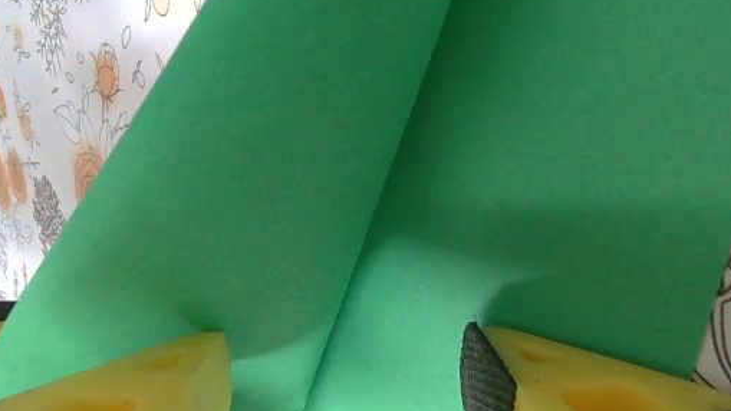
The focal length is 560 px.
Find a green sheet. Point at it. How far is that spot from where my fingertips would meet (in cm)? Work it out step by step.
Where the fingertips would meet: at (350, 354), depth ≈ 9.3 cm
Green sheet: at (576, 154), depth ≈ 7.7 cm
Forward = object depth - fingertip depth = 7.7 - 9.3 = -1.6 cm
Right of the fingertips ≈ 3.1 cm
Down from the fingertips ≈ -3.4 cm
Total distance = √(forward² + right² + down²) = √((-1.6)² + 3.1² + (-3.4)²) = 4.9 cm
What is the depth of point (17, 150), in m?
0.277
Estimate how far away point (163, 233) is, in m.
0.076
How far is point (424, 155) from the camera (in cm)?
9.4
